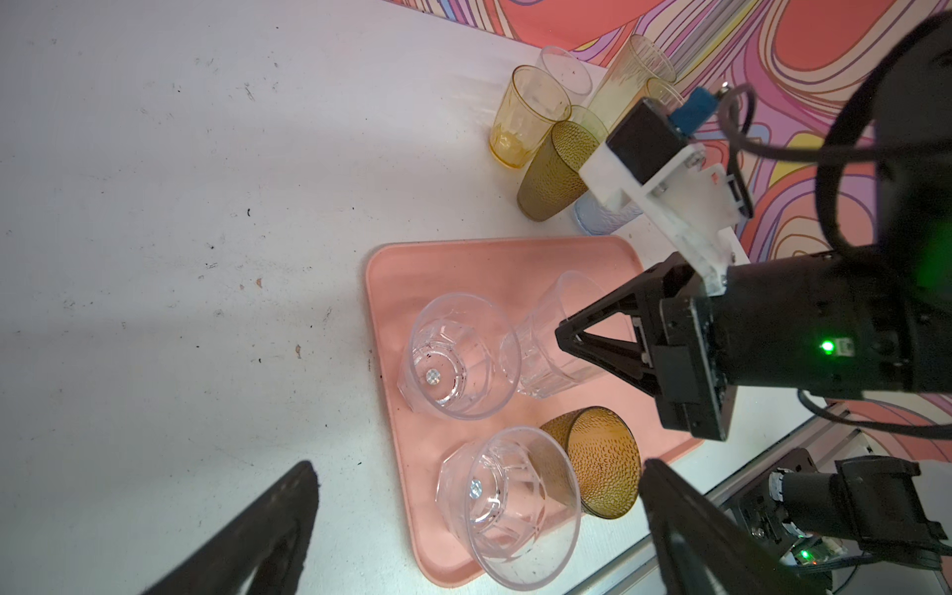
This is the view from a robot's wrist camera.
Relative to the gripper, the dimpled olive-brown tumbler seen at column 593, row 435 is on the right.
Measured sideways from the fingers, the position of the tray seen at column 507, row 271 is 3.4 centimetres right.
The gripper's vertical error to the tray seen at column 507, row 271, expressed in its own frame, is 6.5 centimetres down.
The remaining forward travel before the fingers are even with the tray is 29.0 centimetres.
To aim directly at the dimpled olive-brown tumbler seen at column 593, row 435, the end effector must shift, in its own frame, down.
